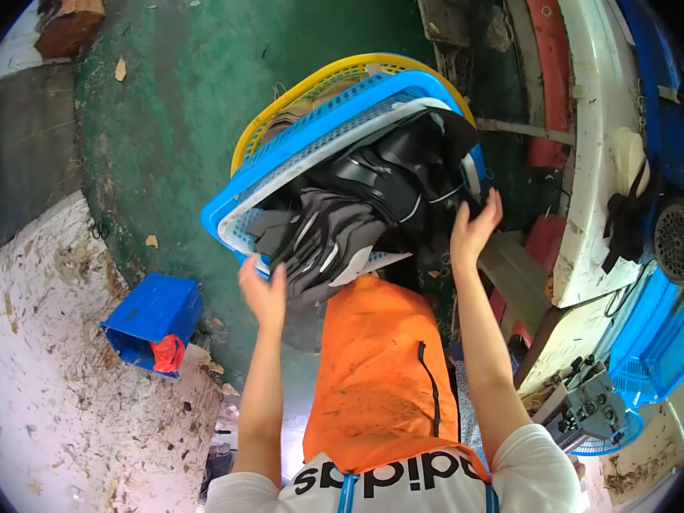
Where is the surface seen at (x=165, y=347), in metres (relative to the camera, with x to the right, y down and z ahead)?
(-0.682, 0.347, 0.798)

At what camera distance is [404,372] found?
0.518 meters

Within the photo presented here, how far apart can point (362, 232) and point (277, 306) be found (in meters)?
0.218

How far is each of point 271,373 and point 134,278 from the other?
134.5 cm

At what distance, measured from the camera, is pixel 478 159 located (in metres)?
0.393

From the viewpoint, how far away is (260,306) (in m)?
0.449

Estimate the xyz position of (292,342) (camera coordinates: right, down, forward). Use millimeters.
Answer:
(-276, 479, 1387)

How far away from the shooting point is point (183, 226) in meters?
1.028

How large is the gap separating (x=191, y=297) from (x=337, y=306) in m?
0.821

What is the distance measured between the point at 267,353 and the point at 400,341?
29.8 cm

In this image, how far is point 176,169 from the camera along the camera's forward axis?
2.933ft

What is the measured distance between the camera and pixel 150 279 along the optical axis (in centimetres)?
111.6

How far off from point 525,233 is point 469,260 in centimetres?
92.6

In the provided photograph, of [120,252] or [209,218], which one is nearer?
[209,218]

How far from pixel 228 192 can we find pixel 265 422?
405 millimetres

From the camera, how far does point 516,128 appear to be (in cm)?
65.3

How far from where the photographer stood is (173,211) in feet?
3.250

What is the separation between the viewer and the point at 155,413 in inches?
39.85

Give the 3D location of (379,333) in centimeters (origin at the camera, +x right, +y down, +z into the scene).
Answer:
(8.5, 17.4, 57.5)

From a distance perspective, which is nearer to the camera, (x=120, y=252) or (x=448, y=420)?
(x=448, y=420)
